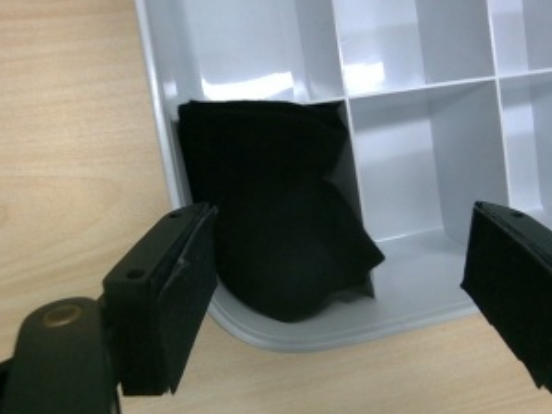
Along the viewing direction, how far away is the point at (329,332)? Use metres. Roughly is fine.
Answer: 0.13 metres
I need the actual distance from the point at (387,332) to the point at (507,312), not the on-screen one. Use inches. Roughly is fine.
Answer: 2 inches
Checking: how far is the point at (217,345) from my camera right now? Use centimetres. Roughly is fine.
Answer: 20 centimetres
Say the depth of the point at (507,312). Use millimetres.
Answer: 81 millimetres
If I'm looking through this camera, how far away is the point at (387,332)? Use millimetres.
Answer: 127 millimetres
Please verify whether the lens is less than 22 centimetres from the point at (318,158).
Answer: Yes
